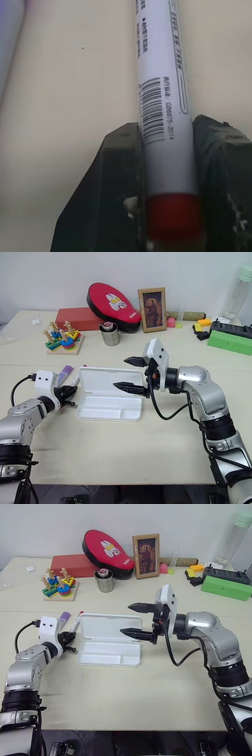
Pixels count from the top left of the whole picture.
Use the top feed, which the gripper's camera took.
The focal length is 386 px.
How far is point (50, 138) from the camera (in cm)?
10.9
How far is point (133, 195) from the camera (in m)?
0.067
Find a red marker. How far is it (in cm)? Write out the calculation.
Location: (162, 71)
Edge pixels: (137, 68), (184, 64)
Size in the image = sqrt((184 - 137)^2 + (68 - 64)^2) = 47 px
Physical size ≈ 1.3 cm
Distance from the camera = focal length * physical size / size in the image = 386 * 1.3 / 47 = 10.7 cm
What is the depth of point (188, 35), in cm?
12.9
